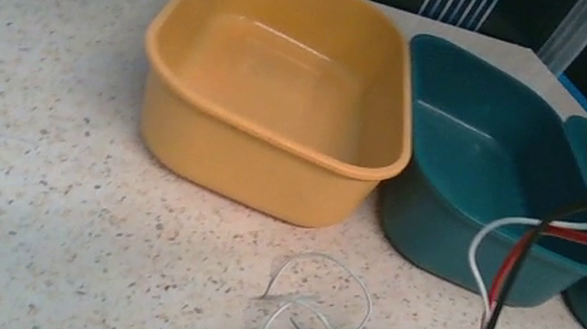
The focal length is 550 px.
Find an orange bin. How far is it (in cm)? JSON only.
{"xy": [277, 104], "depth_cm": 41.7}
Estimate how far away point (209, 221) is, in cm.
31.4
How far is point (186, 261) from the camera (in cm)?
28.9
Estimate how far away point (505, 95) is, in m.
0.520
